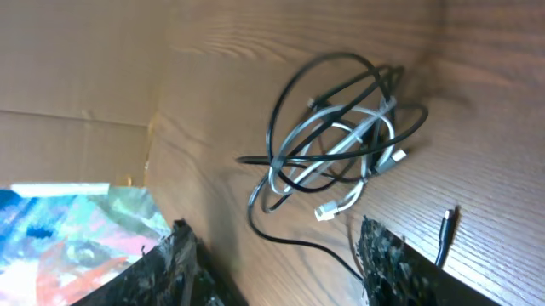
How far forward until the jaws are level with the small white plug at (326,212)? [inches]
7.7 in
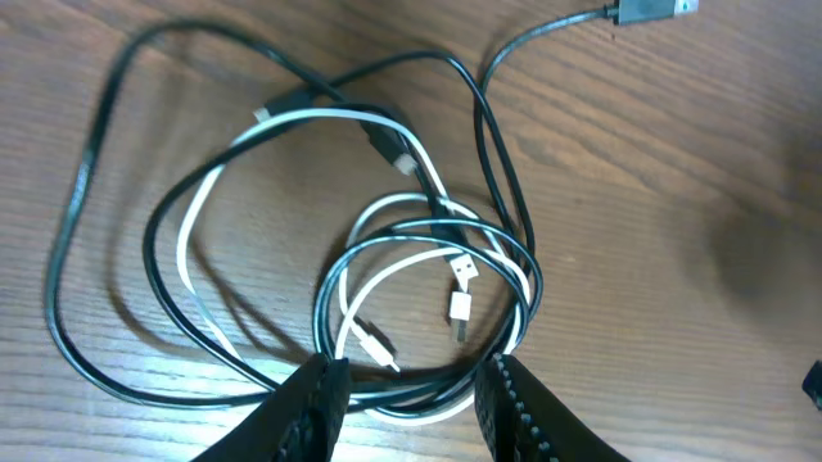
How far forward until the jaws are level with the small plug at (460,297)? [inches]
4.8 in
